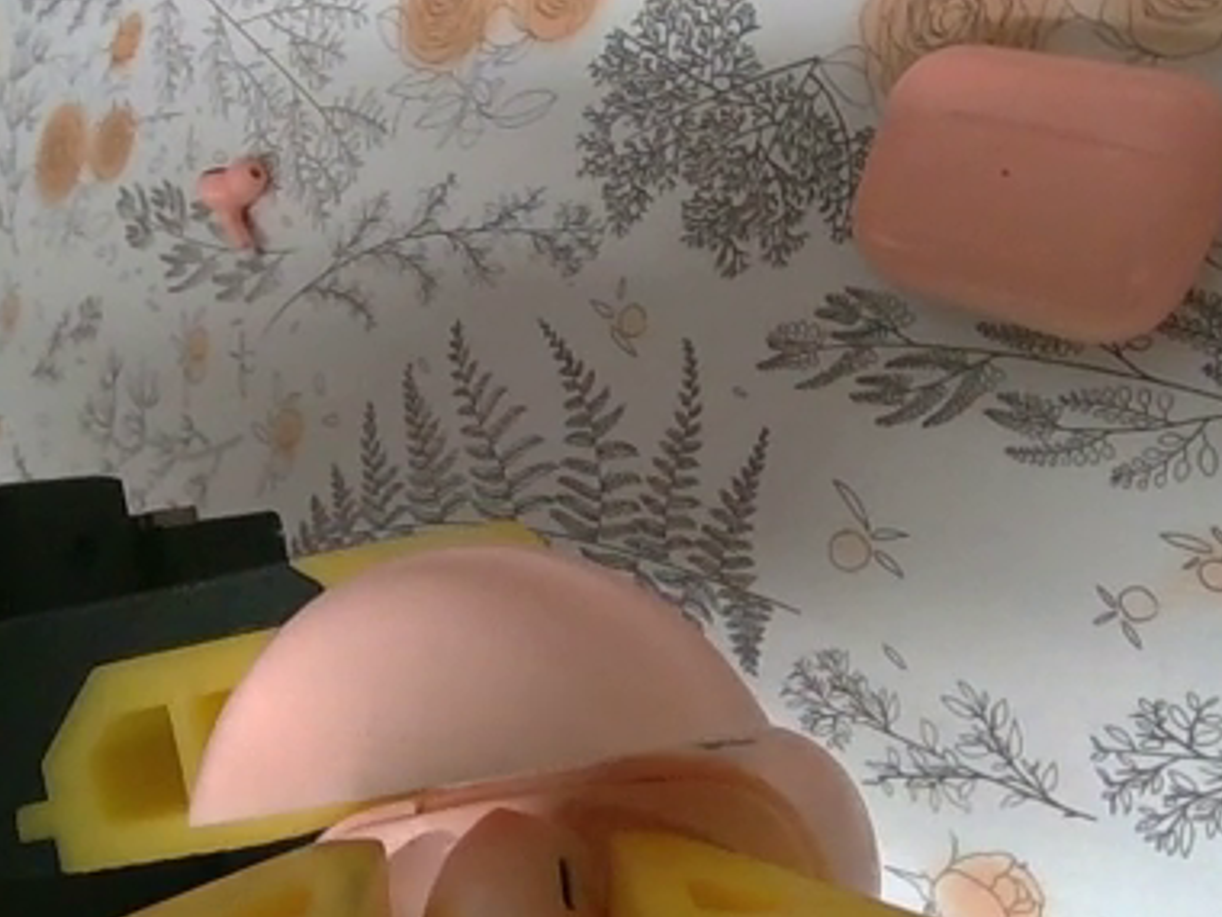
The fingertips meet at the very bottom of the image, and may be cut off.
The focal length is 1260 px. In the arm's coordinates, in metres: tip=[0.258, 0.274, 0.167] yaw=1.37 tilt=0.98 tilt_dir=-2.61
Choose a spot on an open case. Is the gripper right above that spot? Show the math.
Open case: at (506, 690)
Where the gripper would land: (498, 892)
Error right in the image ≈ 0.010 m
Error up in the image ≈ 0.015 m
Image right, in the arm's axes = (cos(yaw), sin(yaw)) = (cos(1.37), sin(1.37)) = (0.199, 0.980)
Image up, in the arm's axes = (-sin(yaw), cos(yaw)) = (-0.980, 0.199)
Move = error right * image right + error up * image up = 0.010 * (0.199, 0.980) + 0.015 * (-0.980, 0.199) = (-0.013, 0.013) m
New position = tip + move = (0.258, 0.274) + (-0.013, 0.013) = (0.245, 0.287) m
Distance to move = sqrt((-0.013)^2 + 0.013^2) = 0.018 m
Lined up (within 0.02 m)? 0.018 < 0.02, so yes
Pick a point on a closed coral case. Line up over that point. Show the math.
Closed coral case: at (1046, 191)
Where the gripper would land: (498, 892)
Error right in the image ≈ 0.001 m
Error up in the image ≈ 0.093 m
Image right, in the arm's axes = (cos(yaw), sin(yaw)) = (cos(1.37), sin(1.37)) = (0.199, 0.980)
Image up, in the arm's axes = (-sin(yaw), cos(yaw)) = (-0.980, 0.199)
Move = error right * image right + error up * image up = 0.001 * (0.199, 0.980) + 0.093 * (-0.980, 0.199) = (-0.091, 0.019) m
New position = tip + move = (0.258, 0.274) + (-0.091, 0.019) = (0.167, 0.293) m
Distance to move = sqrt((-0.091)^2 + 0.019^2) = 0.093 m
Lined up to begin with (within 0.02 m)? 0.093 >= 0.02, so no
